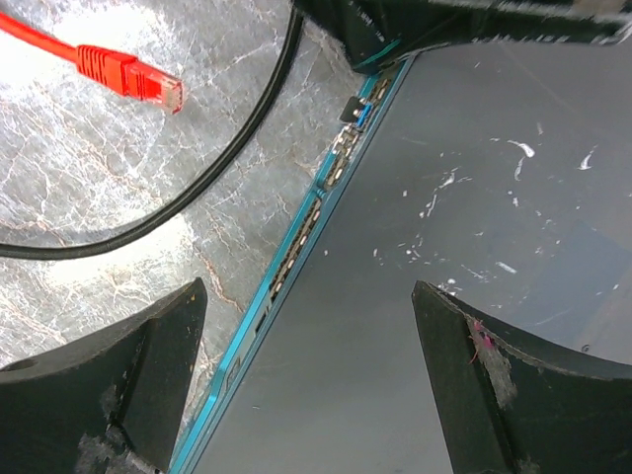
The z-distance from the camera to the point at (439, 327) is 0.121 m.
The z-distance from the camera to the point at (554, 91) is 0.180 m.
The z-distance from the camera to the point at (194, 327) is 0.136 m.
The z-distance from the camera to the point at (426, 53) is 0.165 m.
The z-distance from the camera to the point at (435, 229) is 0.191 m.
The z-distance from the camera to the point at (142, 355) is 0.095 m.
